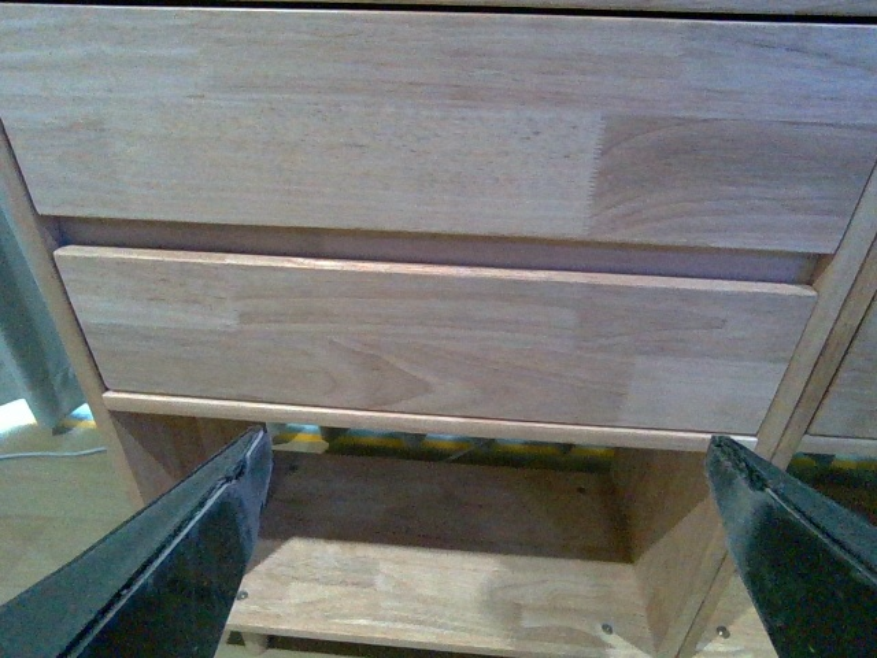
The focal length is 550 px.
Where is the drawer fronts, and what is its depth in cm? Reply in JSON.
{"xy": [411, 329], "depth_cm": 40.9}
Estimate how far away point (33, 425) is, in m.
1.093
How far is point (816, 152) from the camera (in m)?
0.320
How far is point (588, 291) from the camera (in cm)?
38.0
